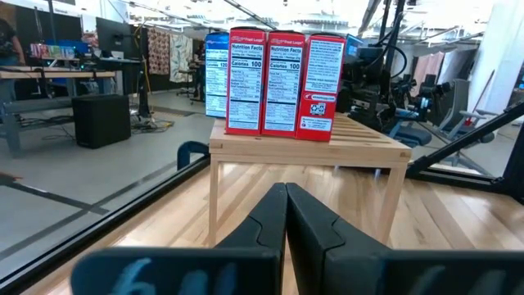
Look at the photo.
the box at (286, 41) width estimate: 3.9 cm
approx. length of the box at (286, 41): 11.8 cm
the box at (286, 41) range from camera: 29.2 cm
